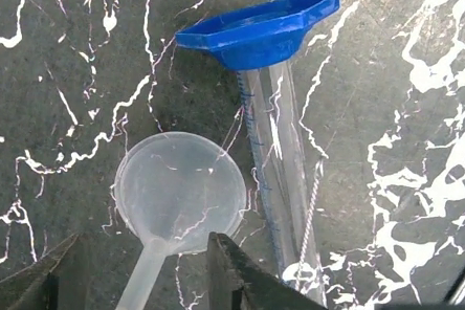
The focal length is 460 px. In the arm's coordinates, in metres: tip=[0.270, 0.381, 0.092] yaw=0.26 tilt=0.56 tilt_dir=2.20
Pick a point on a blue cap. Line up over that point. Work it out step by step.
Blue cap: pixel (253, 35)
Going straight down, the gripper lands at: (185, 173)
Error right in the image ≈ 0.031 m
Error up in the image ≈ 0.064 m
Image right, in the arm's axes = (cos(yaw), sin(yaw)) = (cos(0.26), sin(0.26)) = (0.966, 0.257)
Image up, in the arm's axes = (-sin(yaw), cos(yaw)) = (-0.257, 0.966)
Move = error right * image right + error up * image up = 0.031 * (0.966, 0.257) + 0.064 * (-0.257, 0.966) = (0.013, 0.070) m
Goal = tip + move = (0.270, 0.381) + (0.013, 0.070) = (0.283, 0.451) m
Length of the move = sqrt(0.013^2 + 0.070^2) = 0.071 m
Lined up already (within 0.02 m)? 0.071 >= 0.02, so no
